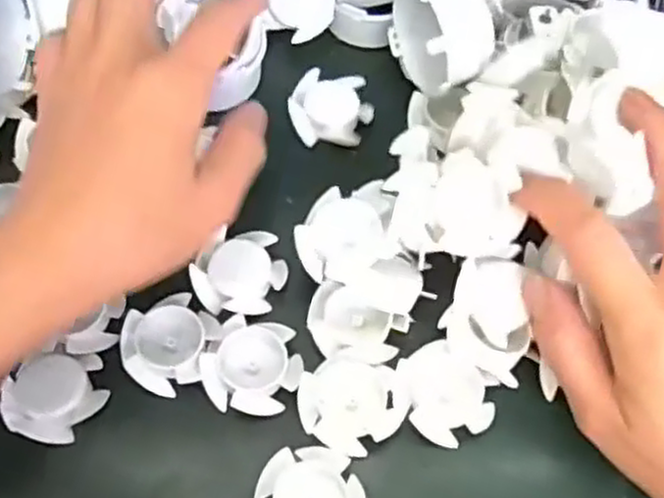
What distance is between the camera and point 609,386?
0.910ft

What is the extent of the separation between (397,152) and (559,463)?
0.474 feet

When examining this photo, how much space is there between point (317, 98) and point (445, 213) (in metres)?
0.103

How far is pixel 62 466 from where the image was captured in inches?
11.64

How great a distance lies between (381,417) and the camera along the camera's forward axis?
30.3 cm

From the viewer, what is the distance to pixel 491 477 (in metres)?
0.298

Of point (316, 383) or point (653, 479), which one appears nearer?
point (653, 479)

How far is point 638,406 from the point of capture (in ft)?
0.868

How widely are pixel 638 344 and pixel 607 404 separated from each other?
0.028m

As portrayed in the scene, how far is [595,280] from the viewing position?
0.875 ft

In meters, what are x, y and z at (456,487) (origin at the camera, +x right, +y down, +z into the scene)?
(0.049, 0.094, 0.296)

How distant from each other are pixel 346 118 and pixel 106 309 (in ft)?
0.471

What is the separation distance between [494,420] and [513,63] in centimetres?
16.0

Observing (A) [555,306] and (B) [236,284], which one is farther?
(B) [236,284]

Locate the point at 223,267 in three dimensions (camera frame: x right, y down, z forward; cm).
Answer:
(-4.7, 0.8, 32.5)

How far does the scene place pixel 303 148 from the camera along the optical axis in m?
0.367

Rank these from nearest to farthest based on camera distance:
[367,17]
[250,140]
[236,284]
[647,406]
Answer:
[647,406], [250,140], [236,284], [367,17]

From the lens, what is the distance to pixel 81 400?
0.289 meters

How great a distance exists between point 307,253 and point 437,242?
53 mm

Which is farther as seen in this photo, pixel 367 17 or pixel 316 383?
pixel 367 17

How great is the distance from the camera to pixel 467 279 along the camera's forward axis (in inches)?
12.14

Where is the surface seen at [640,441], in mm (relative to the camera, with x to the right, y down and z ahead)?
(107, 67, 266)

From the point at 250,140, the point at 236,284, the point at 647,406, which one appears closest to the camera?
the point at 647,406
